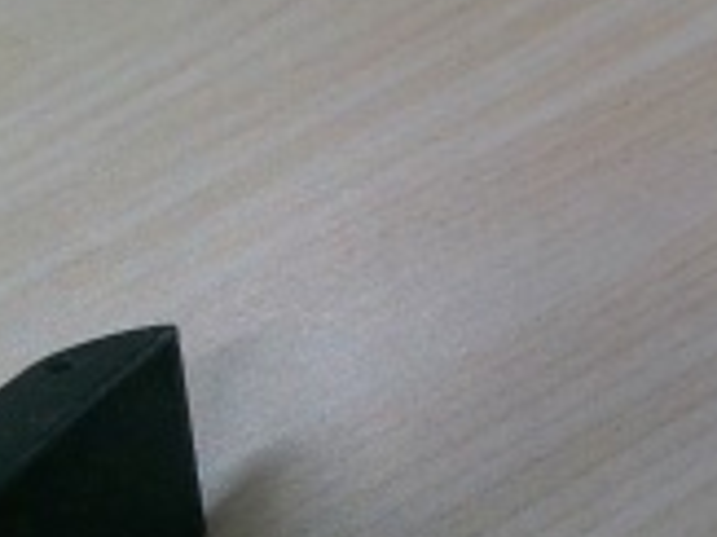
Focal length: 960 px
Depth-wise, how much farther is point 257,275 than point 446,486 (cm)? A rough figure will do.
2
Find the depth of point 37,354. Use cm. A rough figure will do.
16
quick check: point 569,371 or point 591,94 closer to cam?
point 569,371
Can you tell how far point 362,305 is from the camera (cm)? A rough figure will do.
15
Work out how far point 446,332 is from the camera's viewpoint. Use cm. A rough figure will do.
15
